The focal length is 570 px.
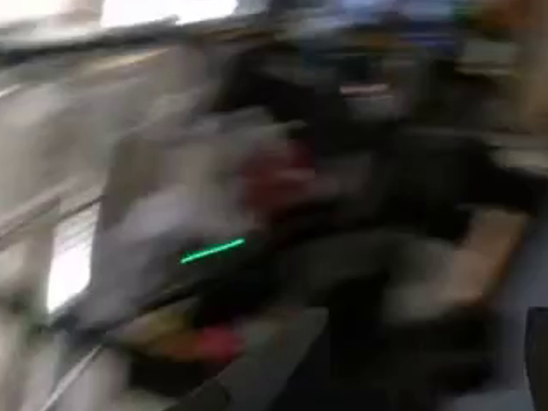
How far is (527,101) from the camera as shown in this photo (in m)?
0.699

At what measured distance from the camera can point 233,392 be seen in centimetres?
7.2

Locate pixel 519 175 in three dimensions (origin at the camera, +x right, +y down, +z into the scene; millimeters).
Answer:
(294, -38, 645)

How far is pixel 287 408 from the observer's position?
0.246 feet

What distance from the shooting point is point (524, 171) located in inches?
25.03

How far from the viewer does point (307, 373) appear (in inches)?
3.35

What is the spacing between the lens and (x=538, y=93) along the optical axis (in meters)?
0.674

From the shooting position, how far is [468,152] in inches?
26.67

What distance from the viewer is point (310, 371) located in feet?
0.283

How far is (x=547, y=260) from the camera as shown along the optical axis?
1.748 ft
